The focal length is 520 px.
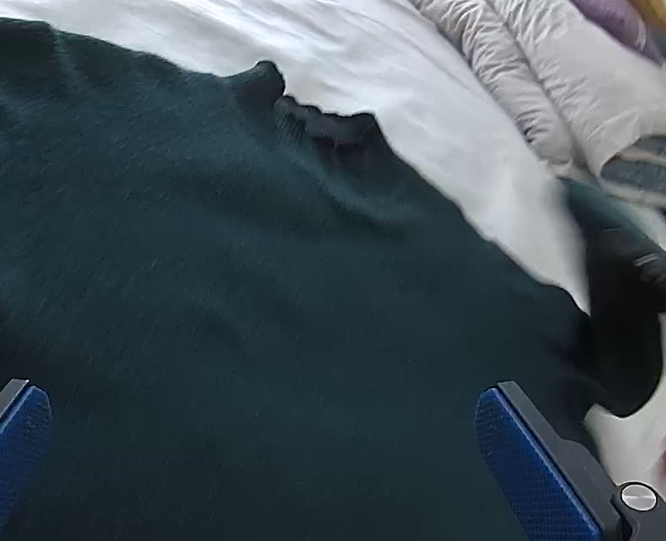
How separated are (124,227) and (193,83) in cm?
13.5

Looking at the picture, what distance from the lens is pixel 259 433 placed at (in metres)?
0.188

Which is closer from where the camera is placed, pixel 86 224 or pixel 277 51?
pixel 86 224

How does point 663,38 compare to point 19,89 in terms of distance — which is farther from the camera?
point 663,38

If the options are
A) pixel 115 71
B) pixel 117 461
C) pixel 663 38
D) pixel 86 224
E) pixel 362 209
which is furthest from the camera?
pixel 663 38

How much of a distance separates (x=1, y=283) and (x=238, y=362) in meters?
0.095

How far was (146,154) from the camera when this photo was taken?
23.4cm

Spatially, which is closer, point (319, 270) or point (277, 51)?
point (319, 270)

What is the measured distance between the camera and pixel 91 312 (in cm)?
16.7

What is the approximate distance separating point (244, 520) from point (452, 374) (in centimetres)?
17.6

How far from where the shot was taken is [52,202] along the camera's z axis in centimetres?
18.1

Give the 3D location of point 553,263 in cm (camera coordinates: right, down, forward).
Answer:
(27.8, -0.6, 61.7)

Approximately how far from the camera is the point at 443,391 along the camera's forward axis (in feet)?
0.948

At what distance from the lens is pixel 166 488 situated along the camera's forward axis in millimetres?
150

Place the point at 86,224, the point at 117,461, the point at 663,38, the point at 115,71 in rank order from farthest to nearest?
1. the point at 663,38
2. the point at 115,71
3. the point at 86,224
4. the point at 117,461

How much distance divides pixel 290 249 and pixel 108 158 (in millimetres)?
103

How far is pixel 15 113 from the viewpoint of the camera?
189 millimetres

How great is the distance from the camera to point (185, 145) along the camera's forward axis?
25.8 centimetres

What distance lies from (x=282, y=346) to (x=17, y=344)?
114mm

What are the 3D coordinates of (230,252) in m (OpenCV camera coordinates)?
(-0.047, -0.008, 0.236)

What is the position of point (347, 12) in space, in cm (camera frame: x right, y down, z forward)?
(2.9, -35.3, 66.0)

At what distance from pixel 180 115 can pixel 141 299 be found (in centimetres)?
12.8

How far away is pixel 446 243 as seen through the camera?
402 mm
